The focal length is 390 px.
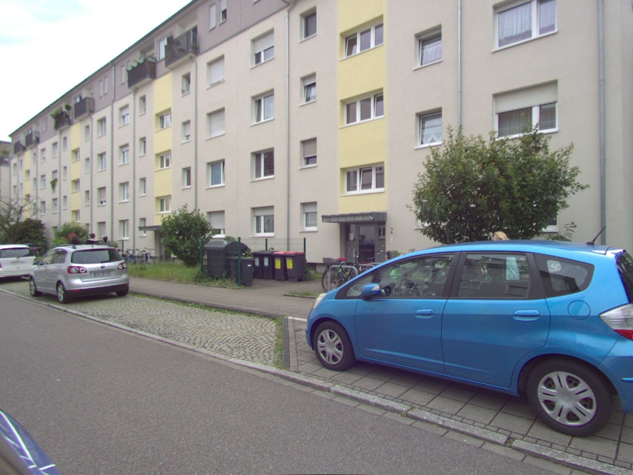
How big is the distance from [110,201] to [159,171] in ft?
25.1

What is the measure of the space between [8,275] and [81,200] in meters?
20.4

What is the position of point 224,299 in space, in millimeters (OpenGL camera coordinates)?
(-2434, -1592, -10629)

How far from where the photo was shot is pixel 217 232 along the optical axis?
759 inches

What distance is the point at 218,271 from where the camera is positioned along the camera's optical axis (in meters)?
13.4

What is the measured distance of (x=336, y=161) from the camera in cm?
1613

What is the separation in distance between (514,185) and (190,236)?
1397 centimetres

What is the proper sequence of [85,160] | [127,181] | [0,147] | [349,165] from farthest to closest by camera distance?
1. [0,147]
2. [85,160]
3. [127,181]
4. [349,165]

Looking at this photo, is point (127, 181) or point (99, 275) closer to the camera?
point (99, 275)

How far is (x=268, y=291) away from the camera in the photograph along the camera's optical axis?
38.7ft

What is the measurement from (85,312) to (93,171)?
28.2 m

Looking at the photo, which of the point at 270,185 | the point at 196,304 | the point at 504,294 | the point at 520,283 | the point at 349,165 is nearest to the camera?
the point at 504,294

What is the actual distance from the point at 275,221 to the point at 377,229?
15.6 feet

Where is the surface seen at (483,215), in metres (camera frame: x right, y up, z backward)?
(3.99, 0.51, -9.30)

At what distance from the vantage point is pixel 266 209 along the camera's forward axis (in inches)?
763

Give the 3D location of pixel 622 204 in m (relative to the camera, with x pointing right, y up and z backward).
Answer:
(7.84, 0.81, -9.87)

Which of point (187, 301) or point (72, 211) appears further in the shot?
point (72, 211)

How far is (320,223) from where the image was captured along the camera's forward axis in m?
16.7

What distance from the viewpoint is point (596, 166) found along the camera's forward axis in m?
10.2

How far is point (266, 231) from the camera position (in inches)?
786

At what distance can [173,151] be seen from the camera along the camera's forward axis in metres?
24.9

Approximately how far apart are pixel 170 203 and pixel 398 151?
16693mm

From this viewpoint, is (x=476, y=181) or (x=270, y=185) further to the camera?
(x=270, y=185)
